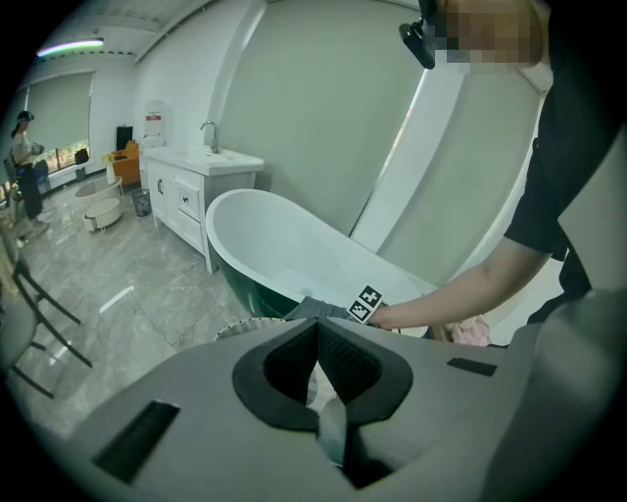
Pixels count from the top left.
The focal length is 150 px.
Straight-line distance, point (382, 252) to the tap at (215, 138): 1.76 m.
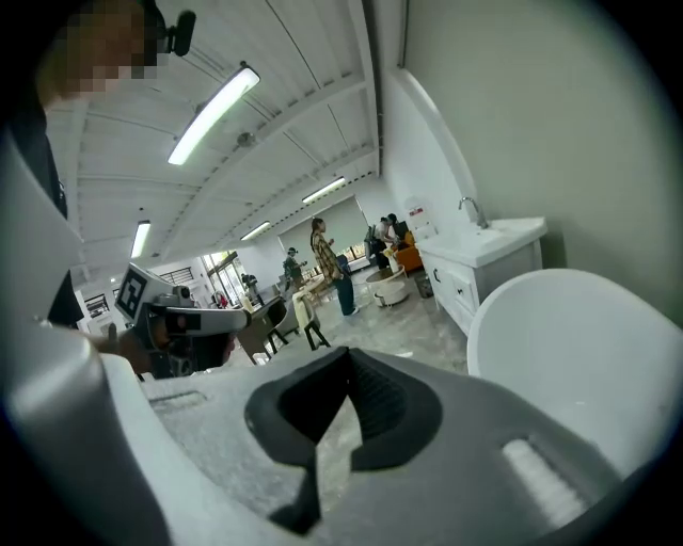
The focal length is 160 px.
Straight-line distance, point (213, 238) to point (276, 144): 3.46 m.
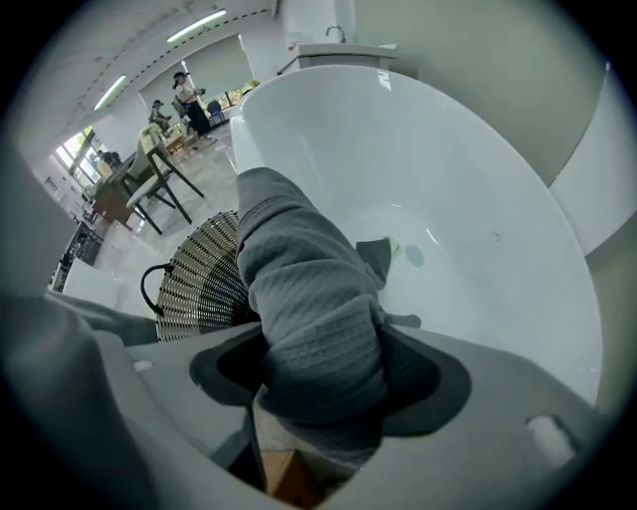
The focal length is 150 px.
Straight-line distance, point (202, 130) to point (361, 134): 5.05 m.
